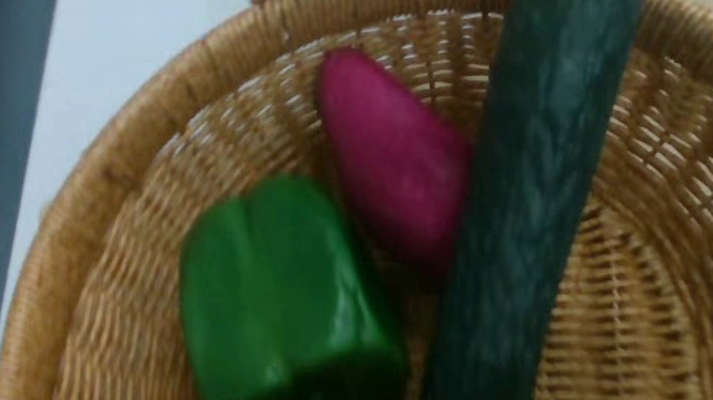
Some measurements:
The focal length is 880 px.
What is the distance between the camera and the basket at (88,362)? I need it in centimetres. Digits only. 29.1
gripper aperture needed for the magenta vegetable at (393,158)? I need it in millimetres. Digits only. 42
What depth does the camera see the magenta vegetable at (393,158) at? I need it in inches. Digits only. 11.3
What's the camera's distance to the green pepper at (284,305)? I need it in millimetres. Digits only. 271
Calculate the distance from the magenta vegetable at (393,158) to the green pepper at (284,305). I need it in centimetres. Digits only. 6.1
